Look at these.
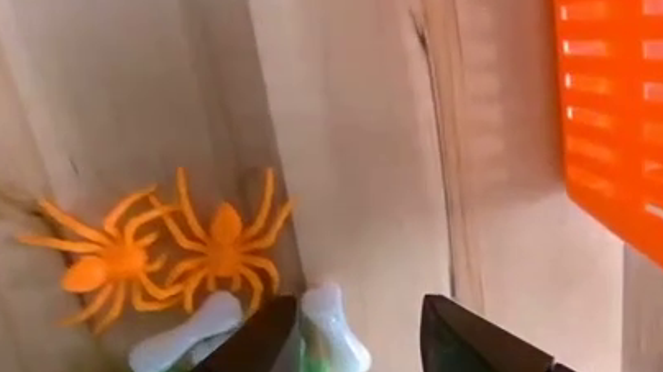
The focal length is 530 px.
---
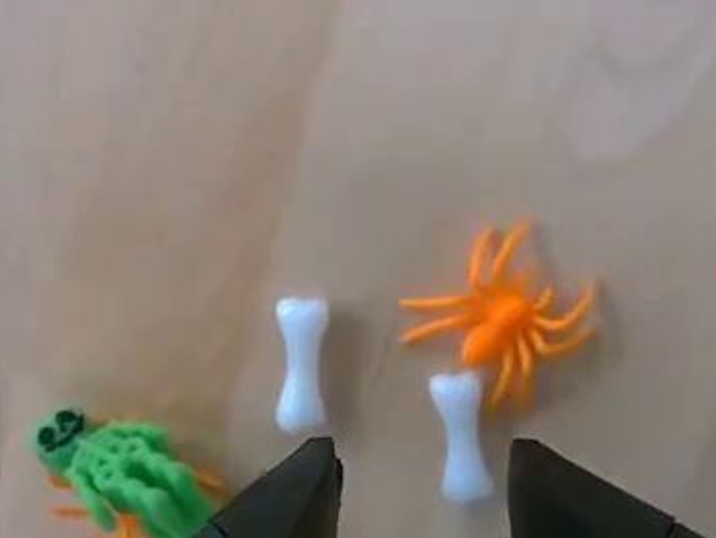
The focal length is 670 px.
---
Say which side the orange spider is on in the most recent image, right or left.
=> right
